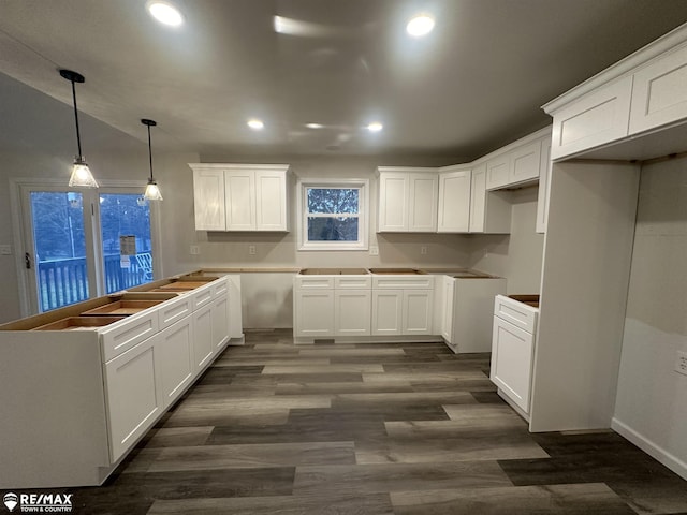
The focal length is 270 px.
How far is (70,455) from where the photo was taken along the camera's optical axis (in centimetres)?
146

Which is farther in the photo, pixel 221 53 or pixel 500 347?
pixel 500 347

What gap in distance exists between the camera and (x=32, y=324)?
1.55 meters

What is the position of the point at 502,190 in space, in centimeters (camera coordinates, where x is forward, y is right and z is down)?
(306, 184, -77)

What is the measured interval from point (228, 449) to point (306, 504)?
675 mm

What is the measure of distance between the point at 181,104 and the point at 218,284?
1.77m

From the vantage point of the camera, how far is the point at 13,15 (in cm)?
132

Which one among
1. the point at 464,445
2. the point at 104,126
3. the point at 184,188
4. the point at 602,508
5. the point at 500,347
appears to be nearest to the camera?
the point at 602,508

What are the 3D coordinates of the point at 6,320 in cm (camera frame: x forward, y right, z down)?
(378, -479, 89)

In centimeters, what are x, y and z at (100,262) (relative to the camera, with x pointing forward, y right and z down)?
(382, -350, 7)

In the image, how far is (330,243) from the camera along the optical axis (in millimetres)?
4016

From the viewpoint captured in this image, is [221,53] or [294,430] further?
[294,430]

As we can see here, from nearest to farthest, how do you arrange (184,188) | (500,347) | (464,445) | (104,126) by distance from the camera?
1. (464,445)
2. (500,347)
3. (104,126)
4. (184,188)

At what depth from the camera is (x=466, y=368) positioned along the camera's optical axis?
111 inches

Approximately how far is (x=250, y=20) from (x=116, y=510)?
260cm

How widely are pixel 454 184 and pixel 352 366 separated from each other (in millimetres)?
2583

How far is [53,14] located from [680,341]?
3861 mm

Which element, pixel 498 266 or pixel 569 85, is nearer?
pixel 569 85

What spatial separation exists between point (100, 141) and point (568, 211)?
495 centimetres

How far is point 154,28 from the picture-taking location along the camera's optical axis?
54.8 inches

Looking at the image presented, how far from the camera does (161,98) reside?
216 cm

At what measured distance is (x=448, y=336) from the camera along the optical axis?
319 centimetres

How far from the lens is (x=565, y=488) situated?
1.50 m
